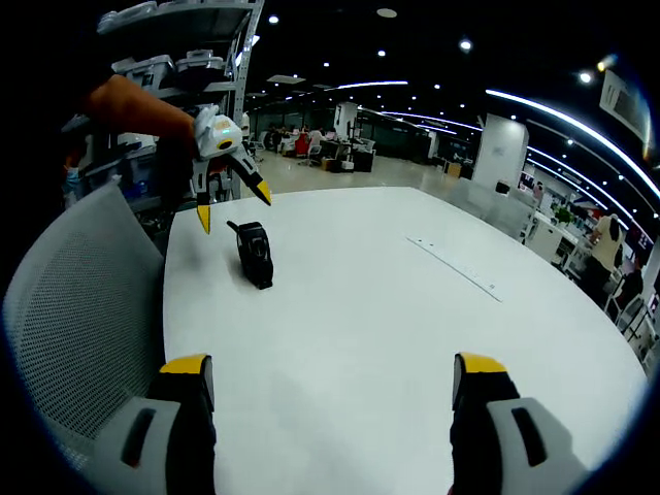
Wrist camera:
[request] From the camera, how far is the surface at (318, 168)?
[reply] 4.66 m
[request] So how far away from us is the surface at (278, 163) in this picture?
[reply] 4.73 m
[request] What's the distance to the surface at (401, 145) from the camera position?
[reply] 5.28 m
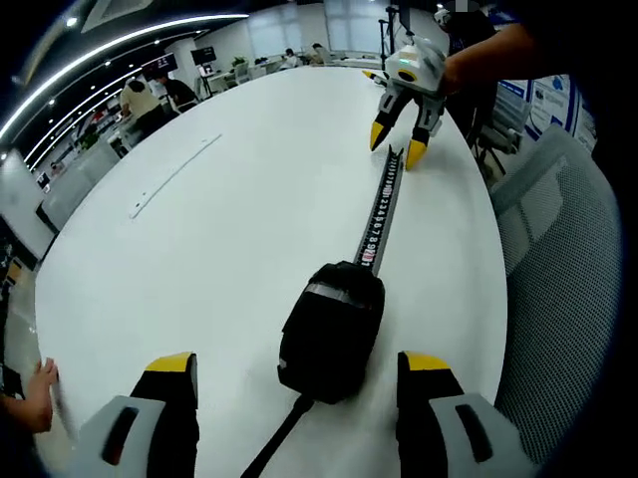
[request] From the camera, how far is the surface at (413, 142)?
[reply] 0.25 m
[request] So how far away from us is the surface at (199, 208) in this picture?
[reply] 0.29 m
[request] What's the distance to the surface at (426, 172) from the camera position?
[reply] 0.27 m
